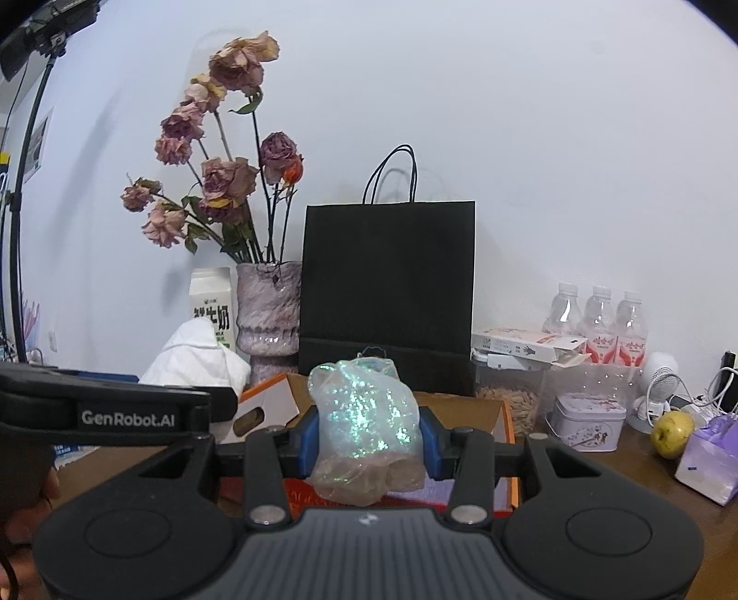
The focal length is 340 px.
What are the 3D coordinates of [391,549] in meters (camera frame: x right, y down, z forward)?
(0.003, 0.035, 0.047)

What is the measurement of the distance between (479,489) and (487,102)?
609mm

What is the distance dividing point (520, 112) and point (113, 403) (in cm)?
63.5

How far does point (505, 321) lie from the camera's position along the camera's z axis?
1.748ft

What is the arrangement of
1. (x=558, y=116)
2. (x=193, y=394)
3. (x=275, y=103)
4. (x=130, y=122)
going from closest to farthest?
1. (x=193, y=394)
2. (x=558, y=116)
3. (x=275, y=103)
4. (x=130, y=122)

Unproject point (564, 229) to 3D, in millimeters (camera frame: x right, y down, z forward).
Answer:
(314, -167, 473)

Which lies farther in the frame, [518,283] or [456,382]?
[518,283]

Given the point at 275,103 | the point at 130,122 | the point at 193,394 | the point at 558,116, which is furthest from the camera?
the point at 130,122

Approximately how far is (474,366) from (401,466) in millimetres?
363

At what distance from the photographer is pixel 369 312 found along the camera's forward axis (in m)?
0.476

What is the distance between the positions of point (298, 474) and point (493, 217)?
52.1cm

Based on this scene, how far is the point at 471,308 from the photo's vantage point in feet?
1.392

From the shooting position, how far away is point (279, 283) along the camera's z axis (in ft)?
1.657

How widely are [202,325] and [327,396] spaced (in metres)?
0.117

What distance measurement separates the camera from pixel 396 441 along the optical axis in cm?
11.7

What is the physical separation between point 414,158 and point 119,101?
1021 millimetres

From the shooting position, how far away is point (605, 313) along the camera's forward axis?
46.1cm

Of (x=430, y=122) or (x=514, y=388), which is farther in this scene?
(x=430, y=122)

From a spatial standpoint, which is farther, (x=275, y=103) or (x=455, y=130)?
(x=275, y=103)

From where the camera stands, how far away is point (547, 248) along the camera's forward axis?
488 mm

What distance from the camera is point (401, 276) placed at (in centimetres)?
45.4

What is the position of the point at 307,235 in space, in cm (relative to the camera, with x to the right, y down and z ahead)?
(-9.3, -14.4, 48.8)

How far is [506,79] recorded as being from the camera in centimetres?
44.2
